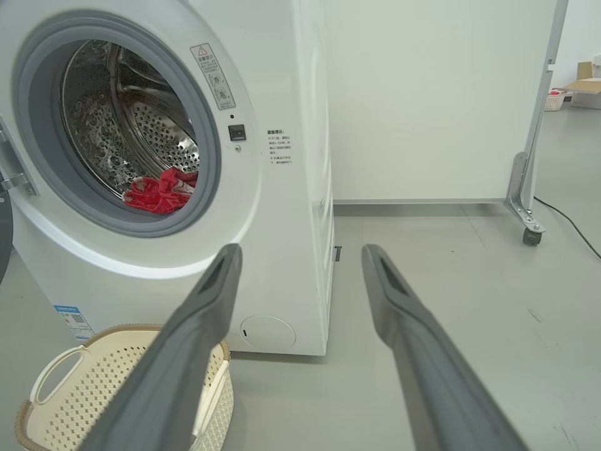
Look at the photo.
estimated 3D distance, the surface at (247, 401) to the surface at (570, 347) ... 62.1 cm
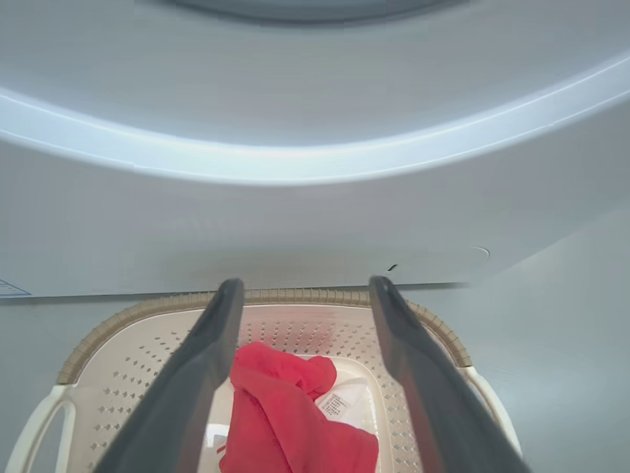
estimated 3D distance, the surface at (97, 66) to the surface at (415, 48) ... 13.0 cm
